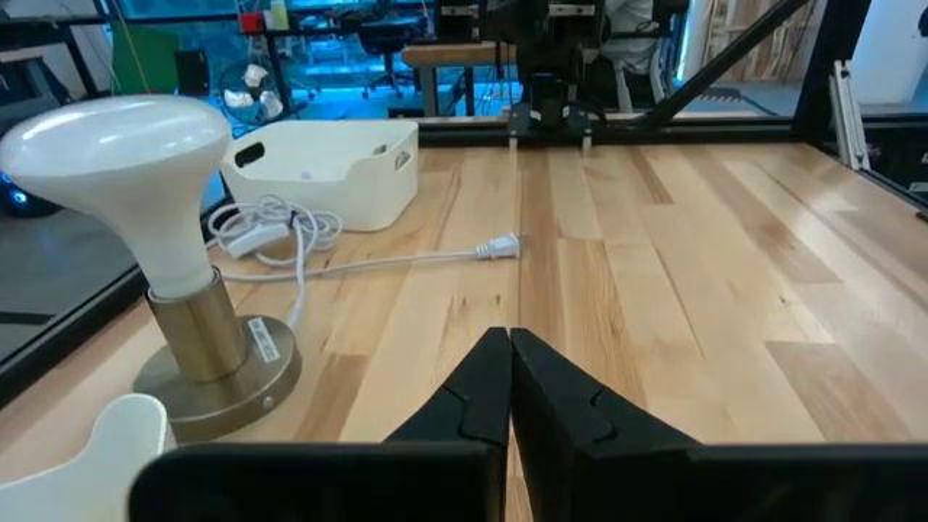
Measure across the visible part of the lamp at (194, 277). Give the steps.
Actual span ≈ 18.5 cm
Endpoints: (87, 101), (273, 407)
Apparent span = √((273 - 87)² + (407 - 101)²) = 358 px
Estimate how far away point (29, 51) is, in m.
2.92
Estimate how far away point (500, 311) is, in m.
0.36
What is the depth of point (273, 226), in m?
0.44
